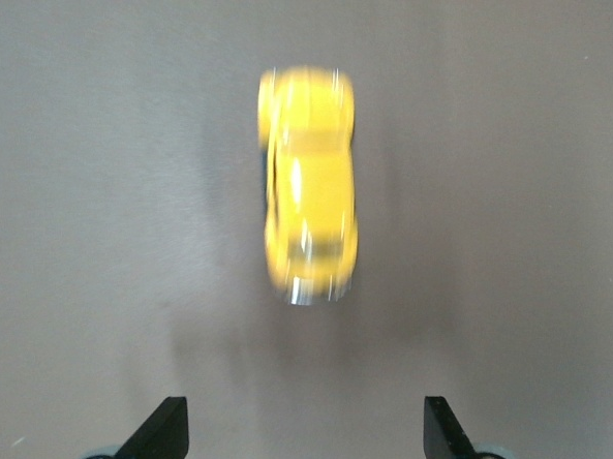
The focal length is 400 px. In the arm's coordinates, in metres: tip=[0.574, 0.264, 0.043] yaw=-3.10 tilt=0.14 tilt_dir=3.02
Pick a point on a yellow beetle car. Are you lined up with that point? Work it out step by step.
Yellow beetle car: at (304, 102)
Where the gripper would land: (299, 358)
Gap right in the image ≈ 0.003 m
Gap up in the image ≈ 0.122 m
Image right, in the arm's axes = (cos(yaw), sin(yaw)) = (cos(-3.10), sin(-3.10)) = (-0.999, -0.042)
Image up, in the arm's axes = (-sin(yaw), cos(yaw)) = (0.042, -0.999)
Move = gap right * image right + gap up * image up = 0.003 * (-0.999, -0.042) + 0.122 * (0.042, -0.999) = (0.002, -0.122) m
Goal = tip + move = (0.574, 0.264) + (0.002, -0.122) = (0.576, 0.142) m
Length of the move = sqrt(0.002^2 + (-0.122)^2) = 0.122 m
Lined up (within 0.02 m)? 0.122 >= 0.02, so no
